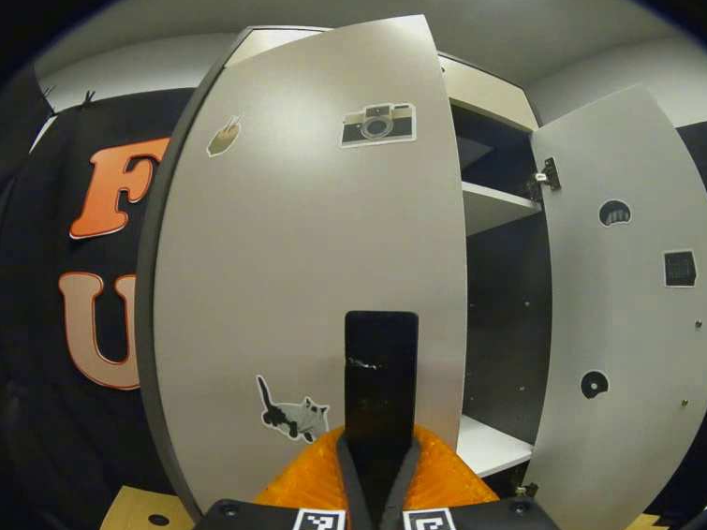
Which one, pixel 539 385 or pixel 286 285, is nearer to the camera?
pixel 286 285

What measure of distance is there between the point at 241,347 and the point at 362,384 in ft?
0.367

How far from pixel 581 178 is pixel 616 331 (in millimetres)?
247

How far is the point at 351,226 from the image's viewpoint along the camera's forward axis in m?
0.184

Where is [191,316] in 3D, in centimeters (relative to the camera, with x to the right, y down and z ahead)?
(-12.8, 4.2, 20.8)

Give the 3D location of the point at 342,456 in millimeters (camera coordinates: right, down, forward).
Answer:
(-6, 89, 101)

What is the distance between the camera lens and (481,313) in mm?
555

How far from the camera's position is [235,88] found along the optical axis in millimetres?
234

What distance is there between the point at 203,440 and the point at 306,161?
0.270 meters

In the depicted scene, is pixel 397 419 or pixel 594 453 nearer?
pixel 397 419

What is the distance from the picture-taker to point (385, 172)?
184mm

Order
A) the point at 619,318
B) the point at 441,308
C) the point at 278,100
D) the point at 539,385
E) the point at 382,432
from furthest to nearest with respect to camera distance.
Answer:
the point at 539,385
the point at 619,318
the point at 278,100
the point at 441,308
the point at 382,432

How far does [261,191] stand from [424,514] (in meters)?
0.222

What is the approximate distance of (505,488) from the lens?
13.71 inches

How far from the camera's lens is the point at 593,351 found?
283mm

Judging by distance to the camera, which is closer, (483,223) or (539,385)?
(539,385)

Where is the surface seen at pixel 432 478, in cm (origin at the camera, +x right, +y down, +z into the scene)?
(2.7, 8.6, 7.9)

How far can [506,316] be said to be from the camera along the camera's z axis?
485 millimetres

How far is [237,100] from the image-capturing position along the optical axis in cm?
22.8

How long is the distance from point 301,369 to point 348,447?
7.8cm

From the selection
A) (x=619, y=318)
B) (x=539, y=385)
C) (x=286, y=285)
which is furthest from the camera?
(x=539, y=385)

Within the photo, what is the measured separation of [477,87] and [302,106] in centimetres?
39.1

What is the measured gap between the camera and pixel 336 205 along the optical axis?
18.8cm
